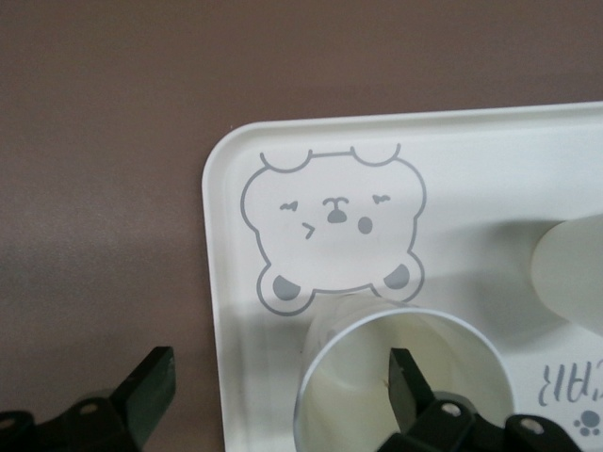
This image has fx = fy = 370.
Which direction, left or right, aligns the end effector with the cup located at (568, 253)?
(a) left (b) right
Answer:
b
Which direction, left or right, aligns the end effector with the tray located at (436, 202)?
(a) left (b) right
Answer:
b
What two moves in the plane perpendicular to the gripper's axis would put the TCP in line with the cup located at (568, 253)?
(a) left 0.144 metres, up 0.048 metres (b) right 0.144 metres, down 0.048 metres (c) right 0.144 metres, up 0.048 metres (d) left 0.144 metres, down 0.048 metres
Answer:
c
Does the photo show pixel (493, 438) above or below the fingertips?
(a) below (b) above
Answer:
a
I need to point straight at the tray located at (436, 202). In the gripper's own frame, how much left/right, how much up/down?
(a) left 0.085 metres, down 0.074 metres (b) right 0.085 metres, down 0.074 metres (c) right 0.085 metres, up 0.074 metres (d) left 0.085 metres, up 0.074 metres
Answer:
c
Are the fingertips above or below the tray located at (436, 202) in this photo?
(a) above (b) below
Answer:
b
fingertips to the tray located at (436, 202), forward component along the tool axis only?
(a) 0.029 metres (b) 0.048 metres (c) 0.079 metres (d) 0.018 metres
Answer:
b
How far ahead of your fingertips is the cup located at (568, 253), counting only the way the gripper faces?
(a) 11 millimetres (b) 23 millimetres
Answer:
b
